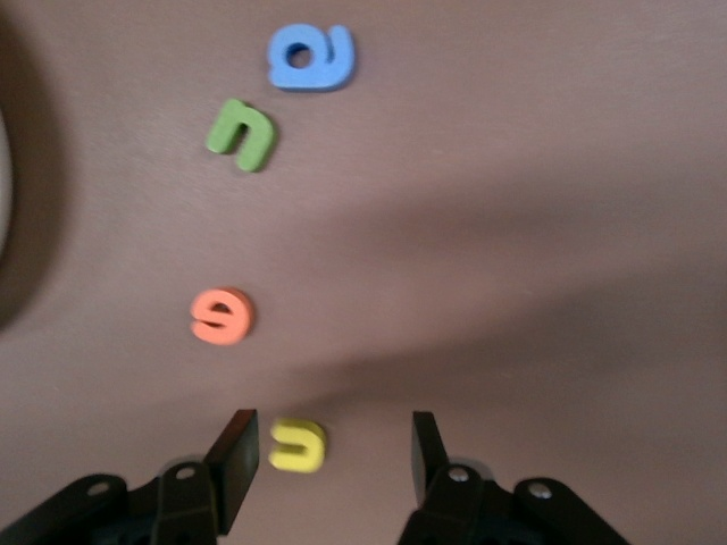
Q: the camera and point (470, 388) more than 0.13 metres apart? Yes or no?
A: yes
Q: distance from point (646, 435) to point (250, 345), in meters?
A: 0.196
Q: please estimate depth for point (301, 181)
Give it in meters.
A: 0.193
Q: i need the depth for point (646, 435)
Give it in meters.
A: 0.211
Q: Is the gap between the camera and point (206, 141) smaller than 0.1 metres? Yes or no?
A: no
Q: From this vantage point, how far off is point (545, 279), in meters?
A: 0.198
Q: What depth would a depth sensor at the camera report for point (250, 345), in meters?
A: 0.208
